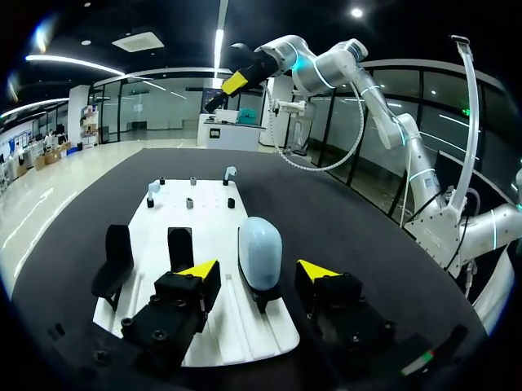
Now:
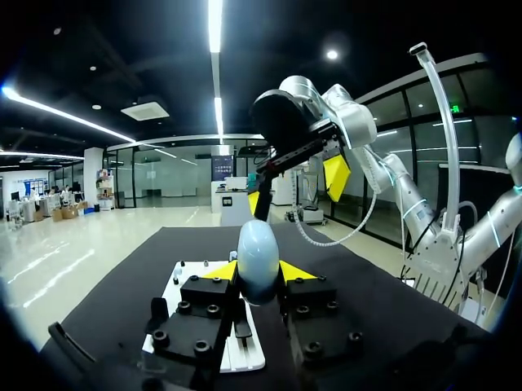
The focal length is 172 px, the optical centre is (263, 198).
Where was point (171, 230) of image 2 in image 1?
[153, 150]
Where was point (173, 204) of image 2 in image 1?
[158, 136]
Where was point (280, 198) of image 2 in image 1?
[268, 137]
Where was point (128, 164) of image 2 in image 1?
[114, 98]
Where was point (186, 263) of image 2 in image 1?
[167, 181]
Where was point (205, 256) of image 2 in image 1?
[192, 174]
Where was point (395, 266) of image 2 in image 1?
hidden
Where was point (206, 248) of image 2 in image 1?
[193, 167]
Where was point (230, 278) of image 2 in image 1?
on the gripper
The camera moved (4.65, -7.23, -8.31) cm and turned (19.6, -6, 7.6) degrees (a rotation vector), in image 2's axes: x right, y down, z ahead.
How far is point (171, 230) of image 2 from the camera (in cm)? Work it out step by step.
Same point in image 1: (153, 150)
Lens distortion: too large to triangulate
Depth ≈ 71.3 cm
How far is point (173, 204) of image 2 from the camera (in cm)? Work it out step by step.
Same point in image 1: (158, 136)
Lens distortion: too large to triangulate
Depth ≈ 465.8 cm
